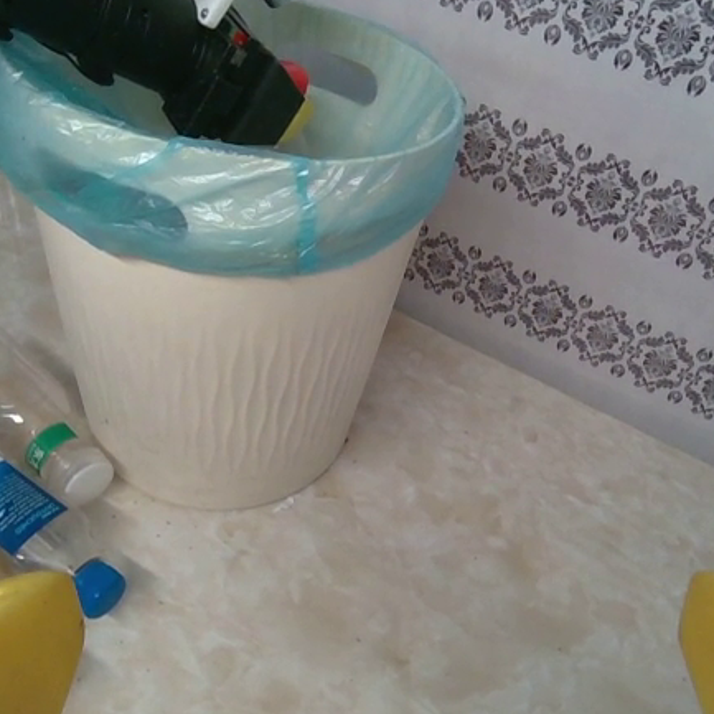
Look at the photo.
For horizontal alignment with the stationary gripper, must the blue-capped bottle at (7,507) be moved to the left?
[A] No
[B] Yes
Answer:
[A]
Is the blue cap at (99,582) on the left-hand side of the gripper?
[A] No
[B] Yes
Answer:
[B]
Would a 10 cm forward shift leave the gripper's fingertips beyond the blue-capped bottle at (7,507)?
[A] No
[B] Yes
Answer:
[A]
